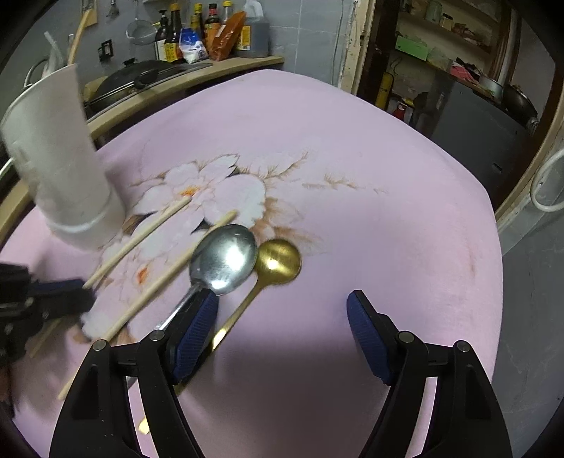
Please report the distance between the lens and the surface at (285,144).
7.5 in
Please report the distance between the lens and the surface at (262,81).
11.5 in
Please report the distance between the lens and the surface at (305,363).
3.7 in
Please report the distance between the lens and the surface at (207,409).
3.0 in
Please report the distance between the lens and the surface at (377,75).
39.7 in
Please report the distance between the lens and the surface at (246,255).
4.6 in
